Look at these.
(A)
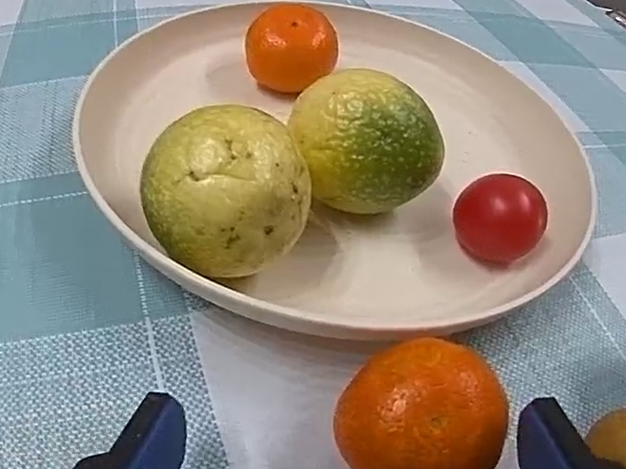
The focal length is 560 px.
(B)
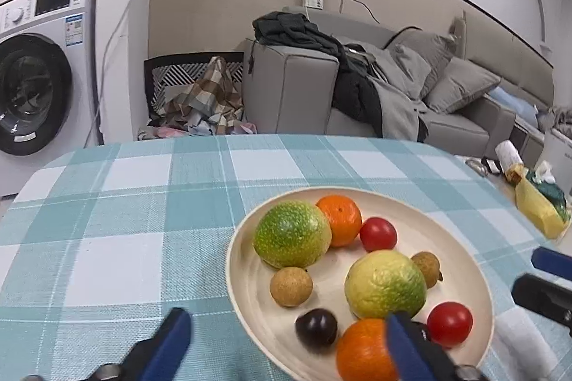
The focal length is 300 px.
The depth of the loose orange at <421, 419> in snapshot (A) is 0.117 m.
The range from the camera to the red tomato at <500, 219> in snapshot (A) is 0.178 m.
